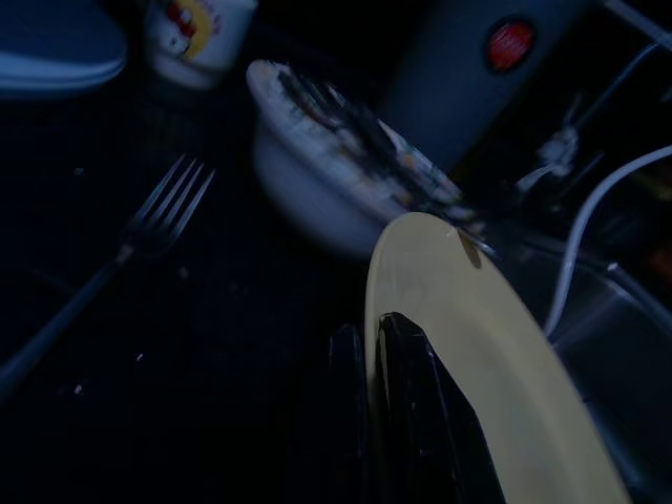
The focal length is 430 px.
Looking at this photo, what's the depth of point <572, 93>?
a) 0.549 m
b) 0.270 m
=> a
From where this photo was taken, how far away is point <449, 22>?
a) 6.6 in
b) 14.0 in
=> b
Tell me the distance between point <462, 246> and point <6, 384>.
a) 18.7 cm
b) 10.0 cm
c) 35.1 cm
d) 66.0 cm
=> a
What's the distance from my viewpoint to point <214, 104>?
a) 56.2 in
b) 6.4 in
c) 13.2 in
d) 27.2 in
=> c
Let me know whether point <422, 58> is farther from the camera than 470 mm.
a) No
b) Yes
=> a
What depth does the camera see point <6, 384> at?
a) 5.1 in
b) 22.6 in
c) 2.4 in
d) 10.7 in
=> a
